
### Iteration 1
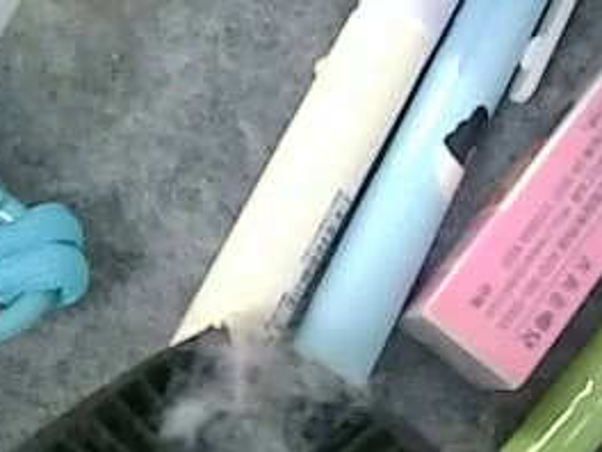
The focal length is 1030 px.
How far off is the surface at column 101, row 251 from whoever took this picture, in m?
~0.140 meters
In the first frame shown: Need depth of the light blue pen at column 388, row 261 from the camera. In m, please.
~0.136 meters

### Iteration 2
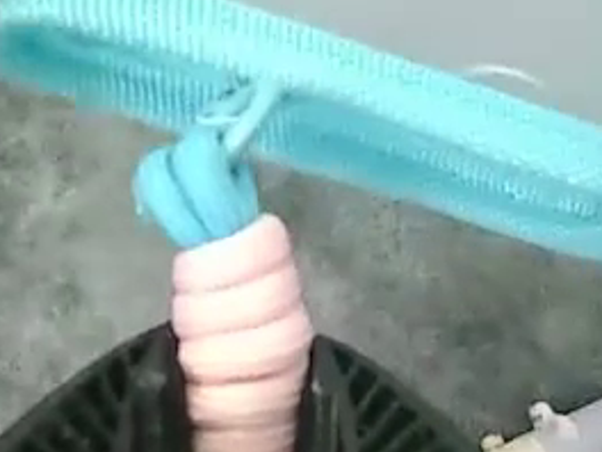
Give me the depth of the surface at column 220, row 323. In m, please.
~0.129 meters
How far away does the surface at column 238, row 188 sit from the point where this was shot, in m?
~0.133 meters

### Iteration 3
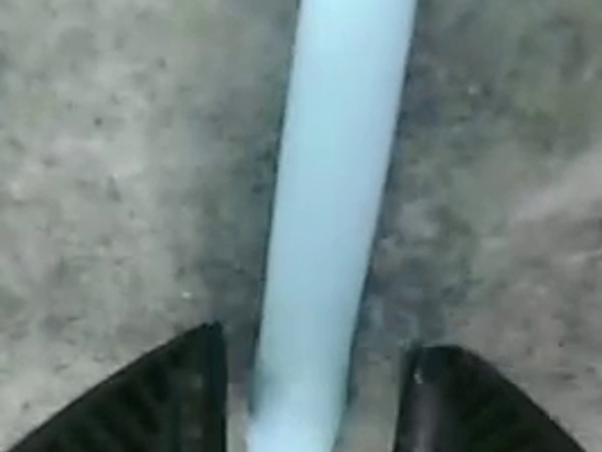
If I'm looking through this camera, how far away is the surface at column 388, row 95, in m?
~0.111 meters
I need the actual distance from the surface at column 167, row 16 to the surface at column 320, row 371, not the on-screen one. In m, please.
~0.045 meters
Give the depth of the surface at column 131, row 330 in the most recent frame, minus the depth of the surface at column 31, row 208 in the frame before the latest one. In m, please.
-0.099 meters

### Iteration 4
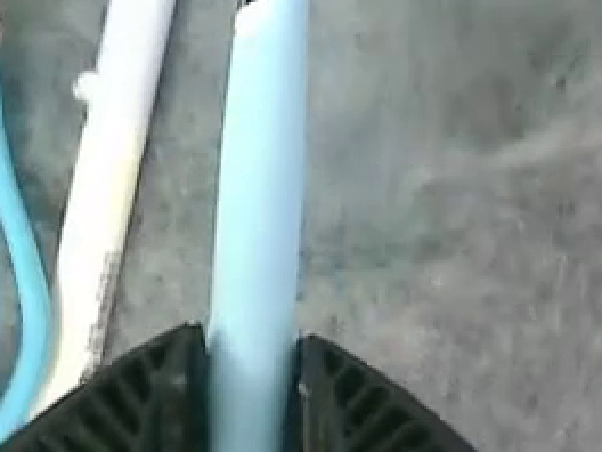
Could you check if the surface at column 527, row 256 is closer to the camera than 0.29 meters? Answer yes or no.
yes
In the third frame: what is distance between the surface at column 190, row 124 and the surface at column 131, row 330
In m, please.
~0.028 meters
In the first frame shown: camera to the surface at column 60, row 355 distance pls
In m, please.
~0.138 meters
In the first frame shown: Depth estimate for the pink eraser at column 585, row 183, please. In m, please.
~0.135 meters
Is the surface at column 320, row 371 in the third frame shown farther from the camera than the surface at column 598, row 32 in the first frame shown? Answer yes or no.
no
